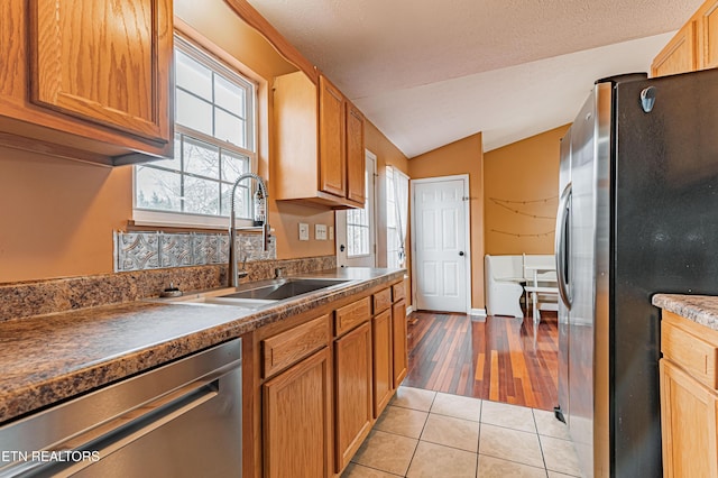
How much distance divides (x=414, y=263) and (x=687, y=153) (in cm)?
410

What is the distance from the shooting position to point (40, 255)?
3.16ft

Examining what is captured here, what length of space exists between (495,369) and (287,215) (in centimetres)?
220

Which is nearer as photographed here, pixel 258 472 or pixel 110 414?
pixel 110 414

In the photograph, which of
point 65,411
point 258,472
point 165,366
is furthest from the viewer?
point 258,472

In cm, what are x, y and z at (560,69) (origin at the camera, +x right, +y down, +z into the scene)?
(206, -174, 333)

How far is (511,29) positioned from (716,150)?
122cm

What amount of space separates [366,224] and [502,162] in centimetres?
335

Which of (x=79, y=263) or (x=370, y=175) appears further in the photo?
(x=370, y=175)

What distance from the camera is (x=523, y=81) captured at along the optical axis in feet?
11.2

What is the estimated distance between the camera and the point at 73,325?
0.82 meters

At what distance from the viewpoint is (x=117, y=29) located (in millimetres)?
886

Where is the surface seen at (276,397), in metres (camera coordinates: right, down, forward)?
(-0.26, 0.49, 1.00)

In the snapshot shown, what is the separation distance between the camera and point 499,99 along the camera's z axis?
12.2 feet

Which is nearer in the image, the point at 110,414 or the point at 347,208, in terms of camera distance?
the point at 110,414

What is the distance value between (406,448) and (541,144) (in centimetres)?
538

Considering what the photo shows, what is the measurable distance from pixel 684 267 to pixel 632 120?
567 mm

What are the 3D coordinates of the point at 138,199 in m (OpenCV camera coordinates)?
(-0.87, -0.16, 1.28)

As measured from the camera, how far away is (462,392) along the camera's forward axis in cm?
239

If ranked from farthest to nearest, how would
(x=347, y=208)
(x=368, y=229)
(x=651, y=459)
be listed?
1. (x=368, y=229)
2. (x=347, y=208)
3. (x=651, y=459)

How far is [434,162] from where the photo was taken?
16.7 feet

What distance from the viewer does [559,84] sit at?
12.2 ft

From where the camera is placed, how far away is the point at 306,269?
227 centimetres
